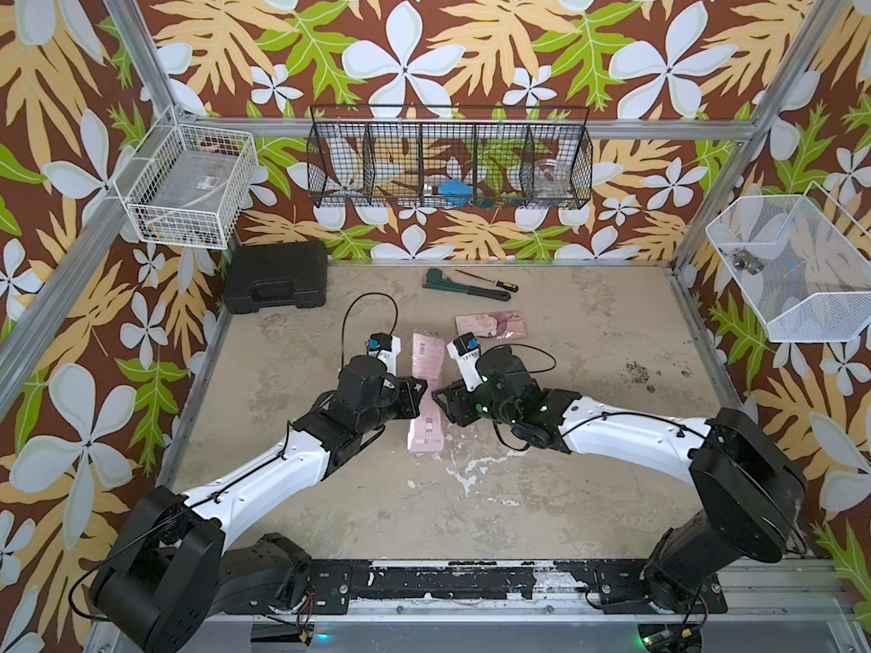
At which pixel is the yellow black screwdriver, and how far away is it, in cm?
(505, 285), 117.2 cm
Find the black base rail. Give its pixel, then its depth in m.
(285, 591), 0.650 m
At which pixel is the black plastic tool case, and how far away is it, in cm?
(268, 274), 119.6 cm
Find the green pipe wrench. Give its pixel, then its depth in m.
(434, 278), 1.182 m
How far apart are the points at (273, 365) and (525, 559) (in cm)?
65.2
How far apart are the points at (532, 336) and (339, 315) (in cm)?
47.1
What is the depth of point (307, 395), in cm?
98.9
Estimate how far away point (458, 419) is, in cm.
75.8
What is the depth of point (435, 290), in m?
1.169
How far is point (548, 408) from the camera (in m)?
0.651
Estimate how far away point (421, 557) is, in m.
0.793
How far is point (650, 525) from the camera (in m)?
0.826
